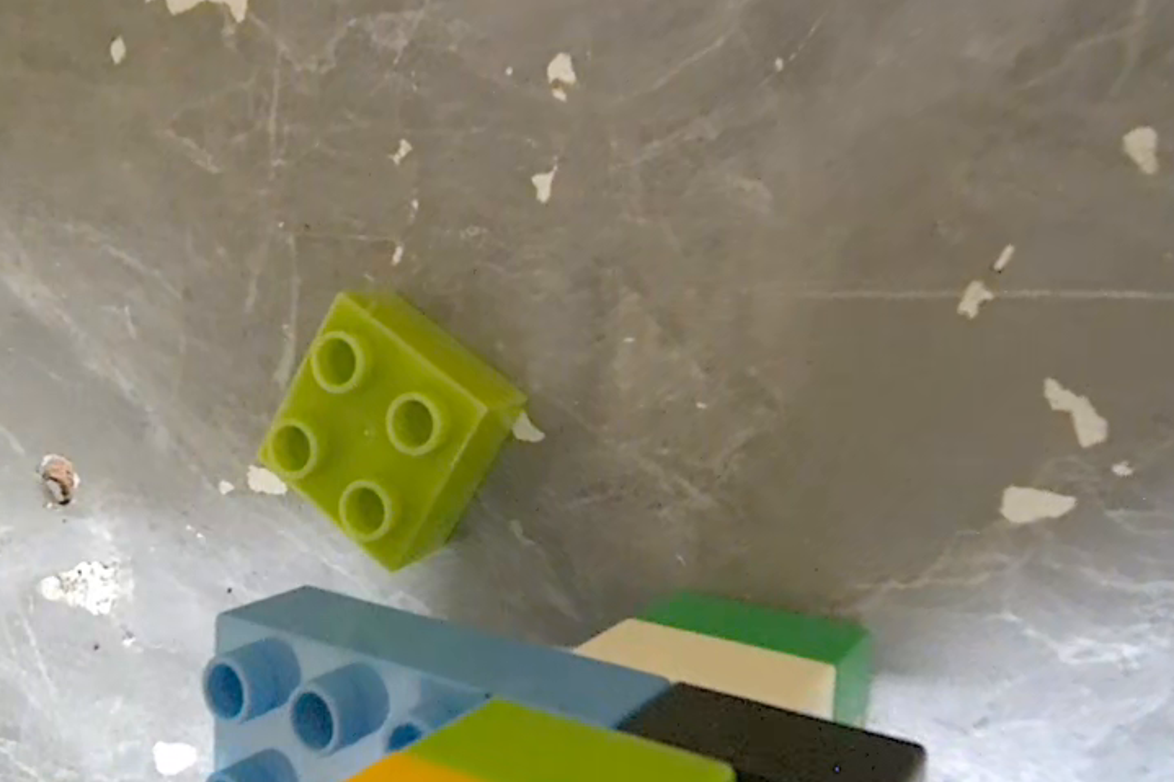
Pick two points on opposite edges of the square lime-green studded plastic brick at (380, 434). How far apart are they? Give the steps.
True size ≈ 3.3 cm
Endpoints: (332, 517), (443, 331)
Size in pixels = √((443 - 332)² + (517 - 331)²) = 217 px
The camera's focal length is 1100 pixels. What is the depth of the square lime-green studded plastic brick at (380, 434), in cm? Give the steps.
Distance from the camera = focal length × true size / size in pixels = 1100 × 3.3 / 217 = 16.7 cm
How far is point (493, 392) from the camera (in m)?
0.177
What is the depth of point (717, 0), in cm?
17.0
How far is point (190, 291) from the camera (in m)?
0.209
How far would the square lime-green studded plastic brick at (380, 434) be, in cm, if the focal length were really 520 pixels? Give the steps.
Distance from the camera = focal length × true size / size in pixels = 520 × 3.3 / 217 = 7.9 cm
